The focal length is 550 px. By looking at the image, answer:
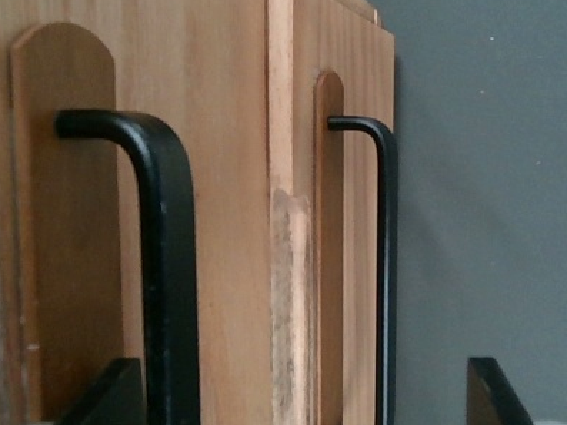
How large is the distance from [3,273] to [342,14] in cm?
20.5

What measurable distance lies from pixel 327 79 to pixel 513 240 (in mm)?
182

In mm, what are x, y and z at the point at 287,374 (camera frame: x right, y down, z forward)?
(3, 75, 261)

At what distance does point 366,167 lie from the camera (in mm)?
300

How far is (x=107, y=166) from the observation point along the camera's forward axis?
0.15 meters

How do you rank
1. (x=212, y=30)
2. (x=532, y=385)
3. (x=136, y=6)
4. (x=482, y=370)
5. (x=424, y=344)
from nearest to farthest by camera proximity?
1. (x=482, y=370)
2. (x=136, y=6)
3. (x=212, y=30)
4. (x=532, y=385)
5. (x=424, y=344)

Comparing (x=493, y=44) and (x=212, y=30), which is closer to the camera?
(x=212, y=30)

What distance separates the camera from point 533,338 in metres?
0.36

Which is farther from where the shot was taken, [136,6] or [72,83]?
[136,6]

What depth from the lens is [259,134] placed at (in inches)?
9.09

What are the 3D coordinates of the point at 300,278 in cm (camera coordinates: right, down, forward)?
(0.8, 3.0, 25.8)

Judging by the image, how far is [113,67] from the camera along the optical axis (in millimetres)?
152

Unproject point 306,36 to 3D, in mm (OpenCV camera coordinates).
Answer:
(10, -79, 241)

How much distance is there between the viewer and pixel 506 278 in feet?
1.18

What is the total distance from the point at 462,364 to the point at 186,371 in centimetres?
29.6

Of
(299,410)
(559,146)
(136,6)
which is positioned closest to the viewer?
(136,6)

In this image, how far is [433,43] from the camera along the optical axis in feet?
1.18

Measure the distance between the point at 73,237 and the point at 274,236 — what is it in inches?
4.52

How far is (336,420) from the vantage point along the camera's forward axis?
0.943 ft

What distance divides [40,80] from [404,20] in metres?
0.29

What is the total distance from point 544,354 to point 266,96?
0.853 feet

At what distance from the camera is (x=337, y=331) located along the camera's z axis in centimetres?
28.3

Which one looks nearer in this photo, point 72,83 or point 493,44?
point 72,83
